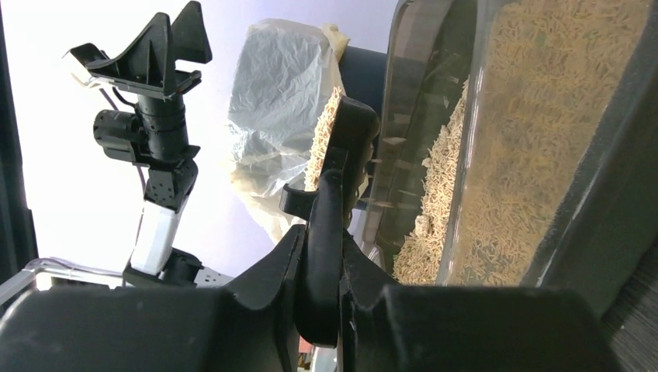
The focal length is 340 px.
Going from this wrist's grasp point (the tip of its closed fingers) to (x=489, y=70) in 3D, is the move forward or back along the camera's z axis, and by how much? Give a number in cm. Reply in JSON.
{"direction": "back", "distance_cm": 2.3}

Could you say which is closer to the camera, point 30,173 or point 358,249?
point 358,249

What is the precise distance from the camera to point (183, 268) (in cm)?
65.9

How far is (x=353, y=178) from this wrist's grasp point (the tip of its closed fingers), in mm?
45

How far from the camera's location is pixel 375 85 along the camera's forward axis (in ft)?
1.26

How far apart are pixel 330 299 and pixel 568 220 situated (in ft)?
0.33

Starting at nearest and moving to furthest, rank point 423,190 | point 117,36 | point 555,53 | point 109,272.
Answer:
point 555,53 → point 423,190 → point 117,36 → point 109,272

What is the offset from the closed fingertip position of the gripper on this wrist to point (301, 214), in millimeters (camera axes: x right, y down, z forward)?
(-8, -6, 12)

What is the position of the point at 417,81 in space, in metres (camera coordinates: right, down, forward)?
(0.091, -0.108, 0.333)

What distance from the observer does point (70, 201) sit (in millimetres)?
955

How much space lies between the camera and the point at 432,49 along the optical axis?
12.62 inches

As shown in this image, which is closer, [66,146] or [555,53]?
[555,53]

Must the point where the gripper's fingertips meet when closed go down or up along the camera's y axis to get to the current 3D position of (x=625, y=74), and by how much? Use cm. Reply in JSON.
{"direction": "up", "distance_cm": 5.8}

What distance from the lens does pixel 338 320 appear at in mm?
91

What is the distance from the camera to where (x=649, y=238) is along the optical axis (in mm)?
147

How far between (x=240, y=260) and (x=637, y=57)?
103.1cm

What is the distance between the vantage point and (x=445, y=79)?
0.34 metres

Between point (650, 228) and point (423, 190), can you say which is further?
point (423, 190)

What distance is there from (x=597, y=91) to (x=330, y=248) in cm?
17.6

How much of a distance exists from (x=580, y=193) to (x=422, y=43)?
23.6cm

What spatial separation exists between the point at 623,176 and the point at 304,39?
32.1 cm

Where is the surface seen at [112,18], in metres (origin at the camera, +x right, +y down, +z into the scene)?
(-0.492, -0.400, 0.771)

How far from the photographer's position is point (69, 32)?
2.566 ft

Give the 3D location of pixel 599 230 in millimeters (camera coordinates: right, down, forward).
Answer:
(105, 15, 127)

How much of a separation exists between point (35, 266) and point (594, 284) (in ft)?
4.23

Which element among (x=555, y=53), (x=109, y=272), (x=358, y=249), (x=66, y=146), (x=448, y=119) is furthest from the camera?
(x=109, y=272)

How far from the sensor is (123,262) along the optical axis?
3.417 ft
